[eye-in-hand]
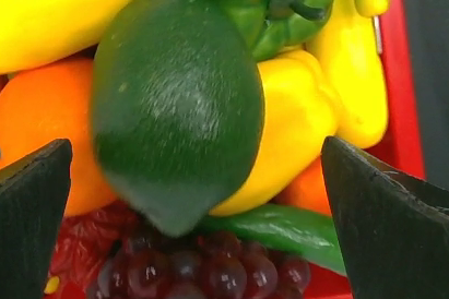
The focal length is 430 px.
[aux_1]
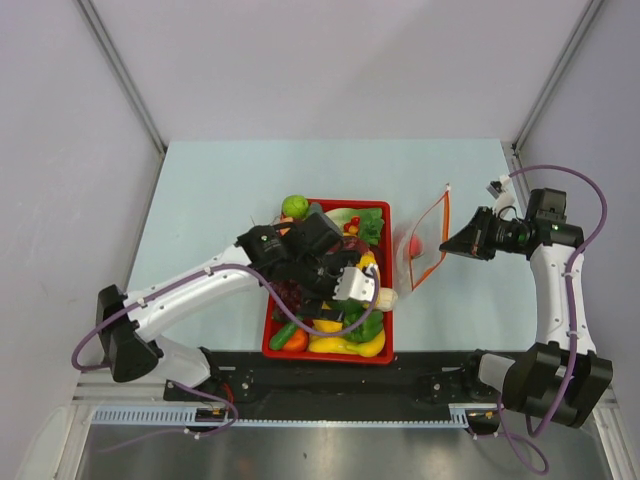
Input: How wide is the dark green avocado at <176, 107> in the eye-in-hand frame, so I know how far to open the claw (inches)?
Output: 2.7 in
